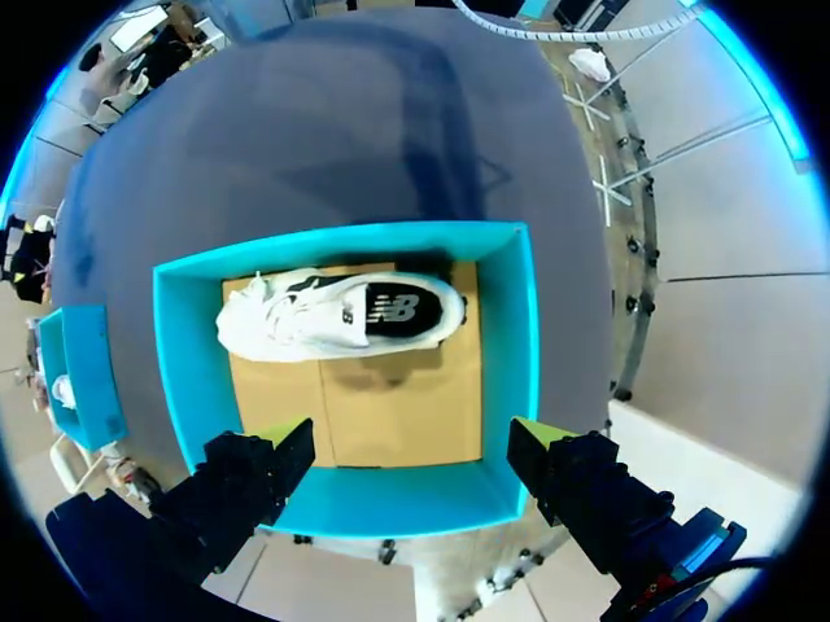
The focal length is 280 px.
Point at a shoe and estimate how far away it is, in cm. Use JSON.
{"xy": [295, 316], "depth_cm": 24.6}
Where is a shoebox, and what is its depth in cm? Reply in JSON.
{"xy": [376, 485], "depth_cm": 30.6}
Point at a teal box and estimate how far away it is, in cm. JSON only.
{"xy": [468, 495], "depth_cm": 27.4}
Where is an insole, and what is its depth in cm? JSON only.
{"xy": [402, 311], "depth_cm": 29.6}
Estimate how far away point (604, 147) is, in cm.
112.8
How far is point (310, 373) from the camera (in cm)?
33.7
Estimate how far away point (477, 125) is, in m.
0.341
